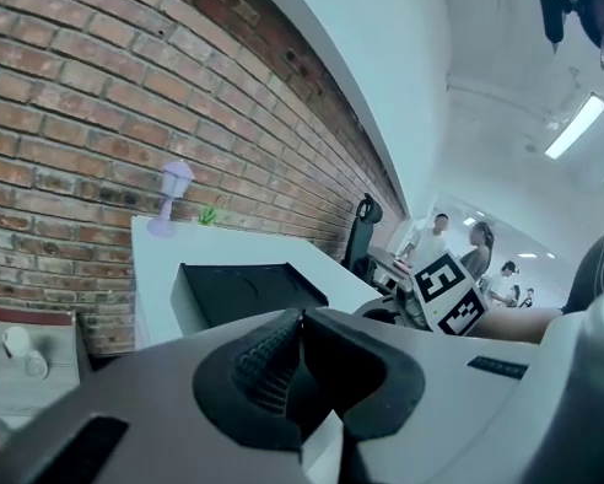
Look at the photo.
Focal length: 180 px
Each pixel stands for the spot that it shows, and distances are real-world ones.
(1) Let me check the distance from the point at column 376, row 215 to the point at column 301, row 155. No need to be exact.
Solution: 68 cm.
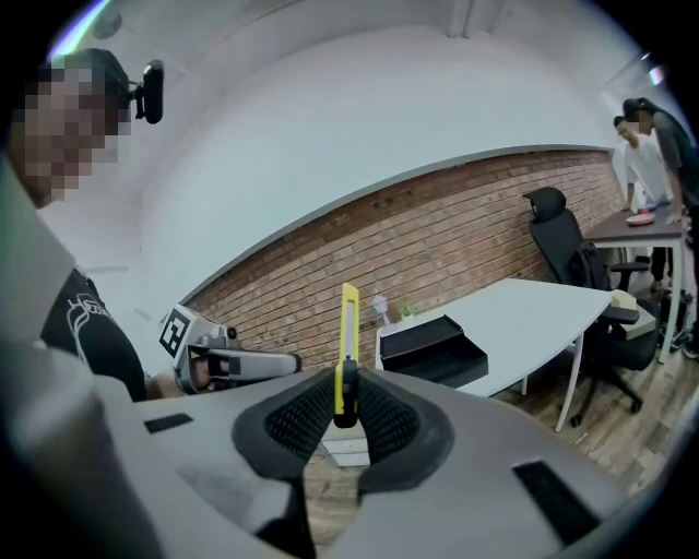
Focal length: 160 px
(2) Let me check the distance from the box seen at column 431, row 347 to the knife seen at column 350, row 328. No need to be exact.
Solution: 39 cm.
